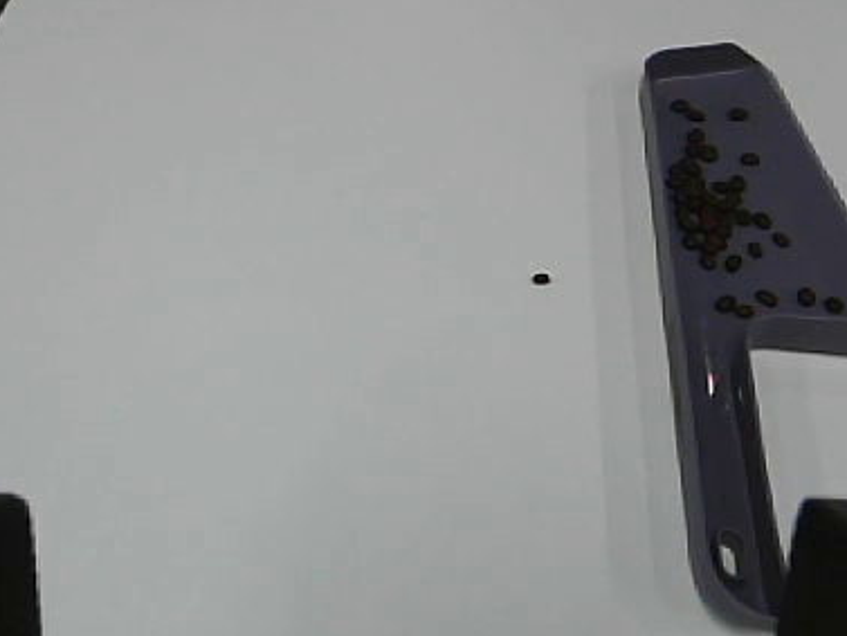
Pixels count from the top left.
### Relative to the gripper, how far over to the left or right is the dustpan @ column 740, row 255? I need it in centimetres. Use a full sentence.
Taken left-right from the claw, the dustpan @ column 740, row 255 is located 15.8 centimetres right.

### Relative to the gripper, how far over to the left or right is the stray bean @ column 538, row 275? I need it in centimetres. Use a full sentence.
Taken left-right from the claw, the stray bean @ column 538, row 275 is located 6.1 centimetres right.

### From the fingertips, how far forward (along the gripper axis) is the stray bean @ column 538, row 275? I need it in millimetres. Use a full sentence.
The forward distance from the fingertips along the gripper's axis to the stray bean @ column 538, row 275 is 369 millimetres.

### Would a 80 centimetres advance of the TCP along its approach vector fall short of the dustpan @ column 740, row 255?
nope

